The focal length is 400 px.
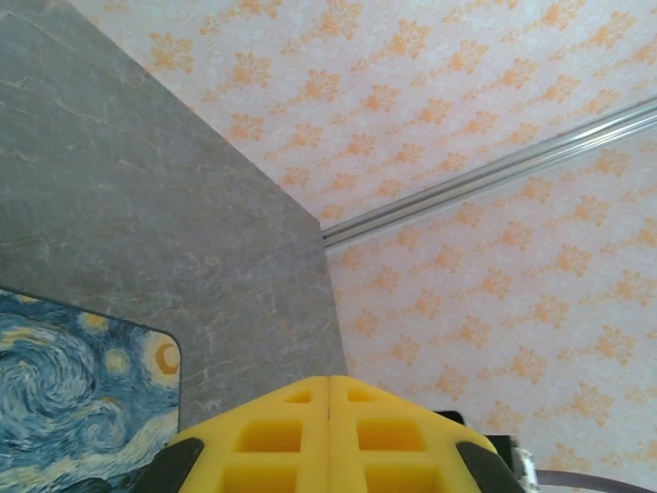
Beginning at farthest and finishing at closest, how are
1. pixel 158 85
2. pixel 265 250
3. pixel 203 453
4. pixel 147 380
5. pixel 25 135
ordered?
pixel 265 250, pixel 158 85, pixel 25 135, pixel 147 380, pixel 203 453

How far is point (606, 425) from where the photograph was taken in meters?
0.564

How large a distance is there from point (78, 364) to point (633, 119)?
845mm

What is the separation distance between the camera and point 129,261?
13.86 inches

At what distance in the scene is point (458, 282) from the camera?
0.730 metres

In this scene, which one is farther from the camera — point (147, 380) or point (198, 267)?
point (198, 267)

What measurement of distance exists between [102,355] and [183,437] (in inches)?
7.04

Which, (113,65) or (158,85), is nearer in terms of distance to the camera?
(113,65)

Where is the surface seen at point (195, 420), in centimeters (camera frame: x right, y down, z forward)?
(-11.3, 15.3, 35.6)

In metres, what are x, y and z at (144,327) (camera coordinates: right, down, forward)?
(-0.110, 0.049, 0.247)

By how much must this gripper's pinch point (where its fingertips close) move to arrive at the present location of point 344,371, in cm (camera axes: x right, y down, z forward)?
(3.5, 17.7, 59.6)

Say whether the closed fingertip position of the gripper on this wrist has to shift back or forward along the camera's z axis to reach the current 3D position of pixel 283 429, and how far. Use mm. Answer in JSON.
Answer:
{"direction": "back", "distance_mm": 22}

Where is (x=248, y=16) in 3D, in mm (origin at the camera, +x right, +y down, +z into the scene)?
(-83, -256, 446)

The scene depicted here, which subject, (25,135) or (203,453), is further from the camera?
(25,135)

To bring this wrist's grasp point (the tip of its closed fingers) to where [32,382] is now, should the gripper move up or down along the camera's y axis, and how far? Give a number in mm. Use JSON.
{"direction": "down", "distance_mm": 26}

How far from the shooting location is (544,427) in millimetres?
595

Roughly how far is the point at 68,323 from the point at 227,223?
0.322 meters

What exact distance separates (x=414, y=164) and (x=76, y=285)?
1.903 ft

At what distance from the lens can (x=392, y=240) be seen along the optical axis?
82.0 cm

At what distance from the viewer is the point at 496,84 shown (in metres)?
0.590

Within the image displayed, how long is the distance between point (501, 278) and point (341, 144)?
0.360 m

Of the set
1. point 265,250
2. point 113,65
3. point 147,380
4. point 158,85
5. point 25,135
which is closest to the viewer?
point 147,380

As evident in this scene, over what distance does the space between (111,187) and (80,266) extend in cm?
8.8

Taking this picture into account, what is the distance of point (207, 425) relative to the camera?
2.71 inches

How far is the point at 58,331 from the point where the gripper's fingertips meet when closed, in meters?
0.168

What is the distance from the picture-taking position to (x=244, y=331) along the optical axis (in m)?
0.470

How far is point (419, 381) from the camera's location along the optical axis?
0.698 meters
